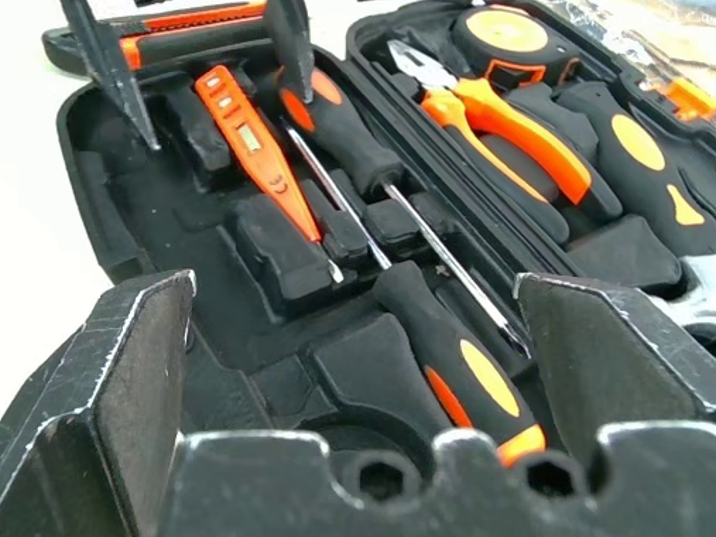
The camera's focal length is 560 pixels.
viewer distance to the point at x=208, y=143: 9.6 in
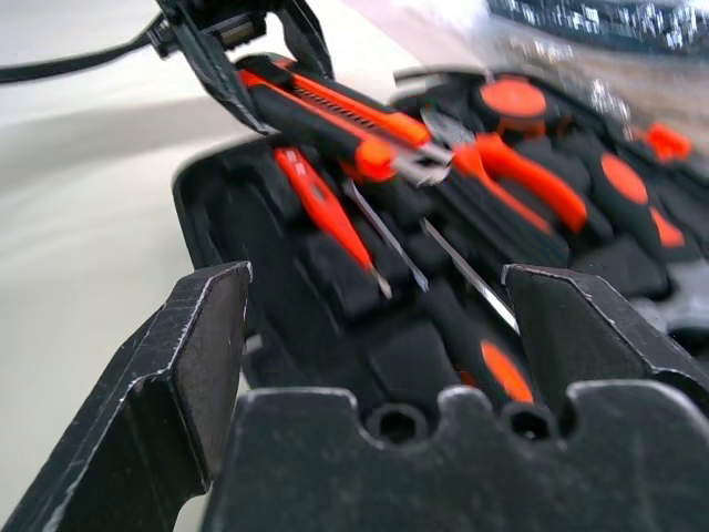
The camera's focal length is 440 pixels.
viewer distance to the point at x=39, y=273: 9.5 in
